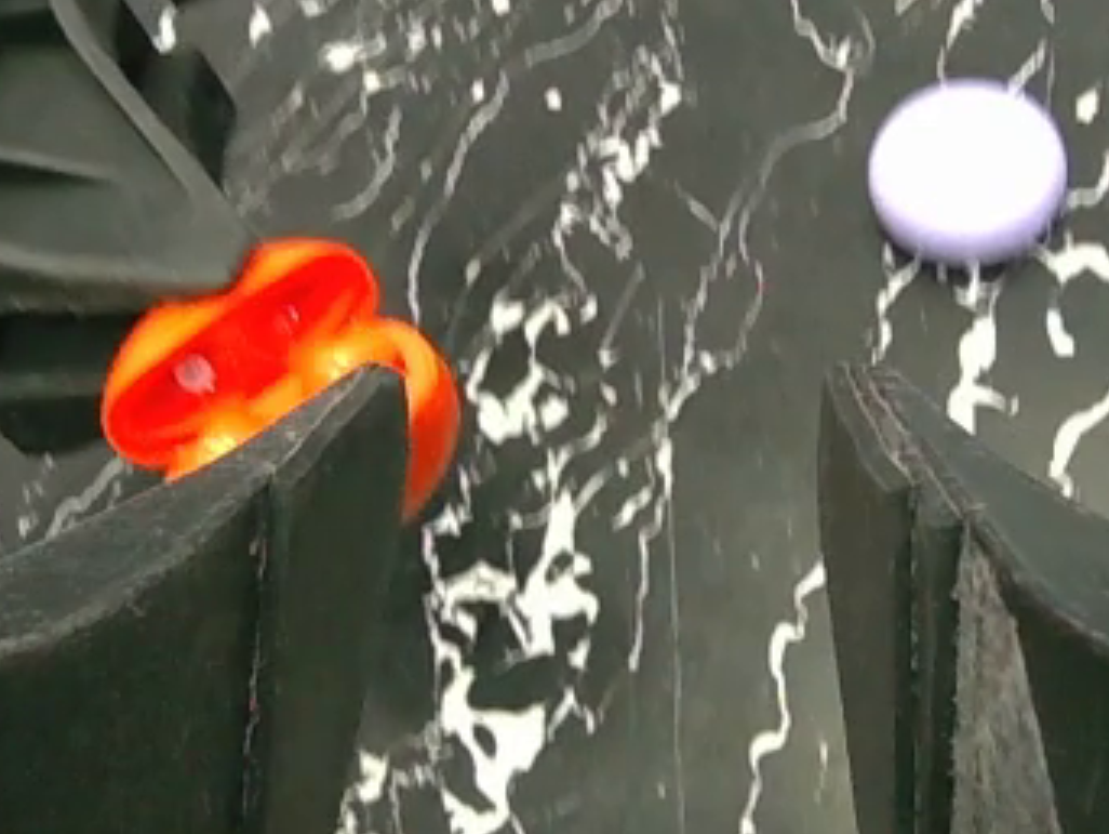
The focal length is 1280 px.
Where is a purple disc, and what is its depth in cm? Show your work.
Position in the image: (971, 157)
Opposite edges: (870, 173), (1065, 173)
Size in the image = 1065 - 870 = 195 px
Actual size ≈ 4.8 cm
Distance = focal length · actual size / size in the image = 1280 · 4.8 / 195 = 31.5 cm
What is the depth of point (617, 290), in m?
0.35
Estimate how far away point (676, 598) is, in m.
0.30
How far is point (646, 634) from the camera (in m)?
0.30
